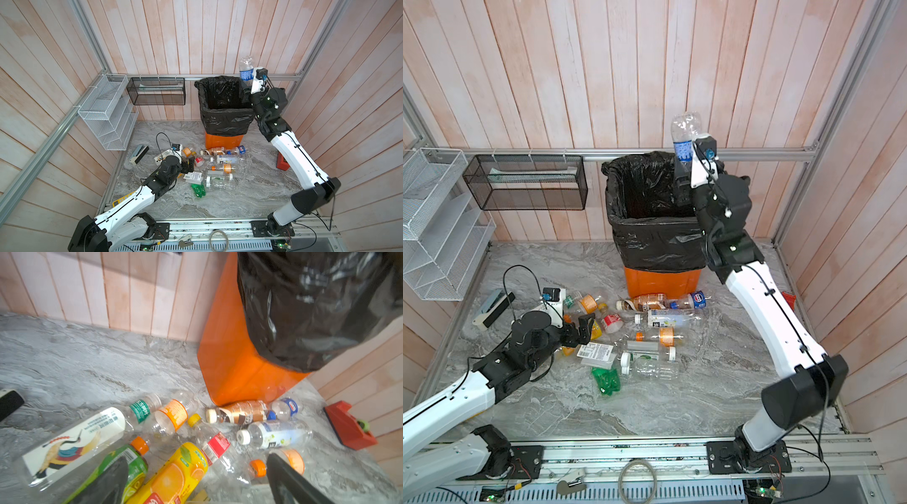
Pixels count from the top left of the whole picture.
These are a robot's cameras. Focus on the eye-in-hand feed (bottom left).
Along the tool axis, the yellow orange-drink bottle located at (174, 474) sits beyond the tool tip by 7.3 cm.
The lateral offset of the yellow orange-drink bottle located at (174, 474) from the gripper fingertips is 3.4 cm to the left.
